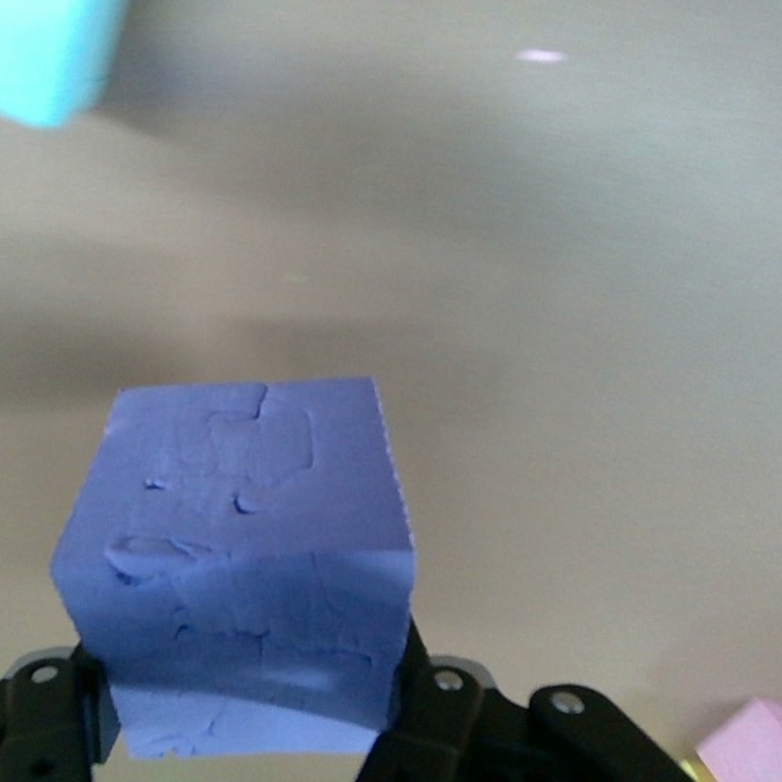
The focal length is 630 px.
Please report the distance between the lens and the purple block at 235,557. 4.3 inches
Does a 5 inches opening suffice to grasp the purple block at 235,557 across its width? yes
